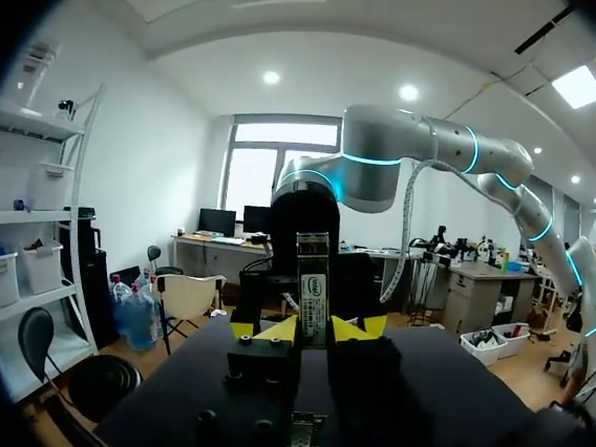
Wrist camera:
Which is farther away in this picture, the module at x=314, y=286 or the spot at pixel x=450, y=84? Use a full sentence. Of the module at x=314, y=286 and the spot at pixel x=450, y=84, the one sitting further away is the spot at pixel x=450, y=84.
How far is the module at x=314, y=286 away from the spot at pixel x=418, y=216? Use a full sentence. The segment joining the module at x=314, y=286 and the spot at pixel x=418, y=216 has a length of 3.10 m.
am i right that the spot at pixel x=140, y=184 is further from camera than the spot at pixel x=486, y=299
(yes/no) yes
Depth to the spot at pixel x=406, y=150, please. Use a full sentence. From where the picture was taken, the spot at pixel x=406, y=150 is about 0.29 m away.
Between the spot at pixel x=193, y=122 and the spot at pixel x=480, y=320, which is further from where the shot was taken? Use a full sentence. Of the spot at pixel x=480, y=320 and the spot at pixel x=193, y=122, the one with the larger depth is the spot at pixel x=193, y=122.
